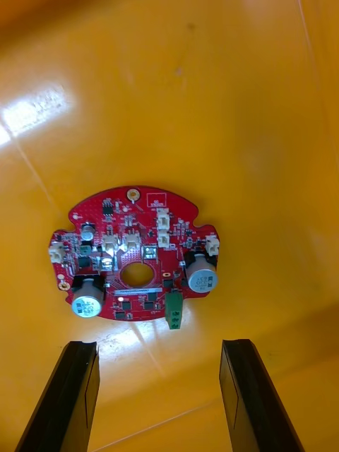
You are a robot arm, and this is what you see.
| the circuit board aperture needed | 9.0 centimetres. |
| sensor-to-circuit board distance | 15.1 centimetres. |
